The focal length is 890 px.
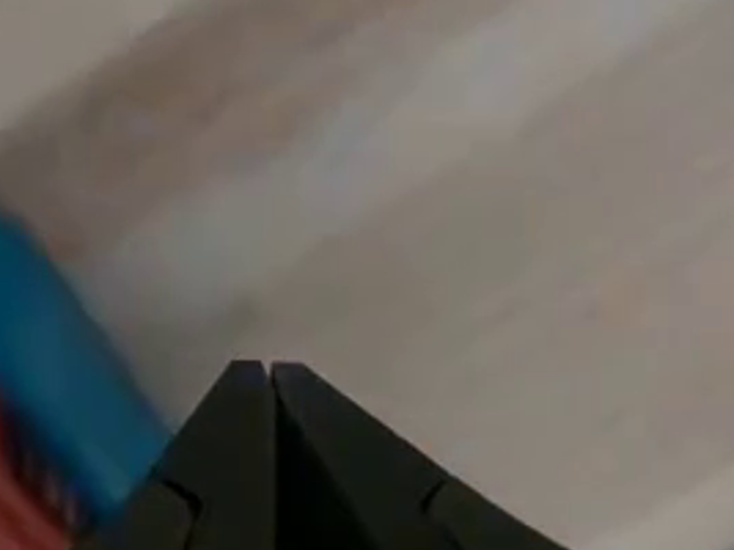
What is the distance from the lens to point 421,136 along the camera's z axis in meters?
0.156

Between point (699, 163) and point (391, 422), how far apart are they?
7.2cm

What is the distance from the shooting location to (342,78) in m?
0.148

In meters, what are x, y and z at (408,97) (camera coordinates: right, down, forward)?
(0.006, -0.030, 0.152)

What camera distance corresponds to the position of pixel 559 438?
189 mm

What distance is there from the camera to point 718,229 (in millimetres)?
179

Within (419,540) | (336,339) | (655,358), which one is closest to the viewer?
(419,540)

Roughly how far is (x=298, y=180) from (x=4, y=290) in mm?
53

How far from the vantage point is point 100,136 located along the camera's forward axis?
141 mm

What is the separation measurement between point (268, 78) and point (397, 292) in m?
0.047

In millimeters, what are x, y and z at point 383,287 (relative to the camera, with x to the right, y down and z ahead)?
(2, 2, 165)

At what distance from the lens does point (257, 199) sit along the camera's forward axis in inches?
5.99

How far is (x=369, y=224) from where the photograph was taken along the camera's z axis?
0.160 m

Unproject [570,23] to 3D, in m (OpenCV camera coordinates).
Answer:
(0.033, -0.042, 0.155)

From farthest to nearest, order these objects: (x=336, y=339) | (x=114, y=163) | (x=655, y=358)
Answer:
(x=655, y=358), (x=336, y=339), (x=114, y=163)

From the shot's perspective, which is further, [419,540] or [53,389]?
[53,389]

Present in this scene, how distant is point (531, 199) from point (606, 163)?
14mm

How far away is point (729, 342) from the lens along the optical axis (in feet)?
0.622

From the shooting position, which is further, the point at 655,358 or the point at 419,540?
the point at 655,358

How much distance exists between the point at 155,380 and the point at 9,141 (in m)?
0.051

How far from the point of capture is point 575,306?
17.7 cm

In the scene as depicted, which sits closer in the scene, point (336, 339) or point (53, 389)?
point (53, 389)

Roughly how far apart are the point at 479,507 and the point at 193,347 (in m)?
0.096
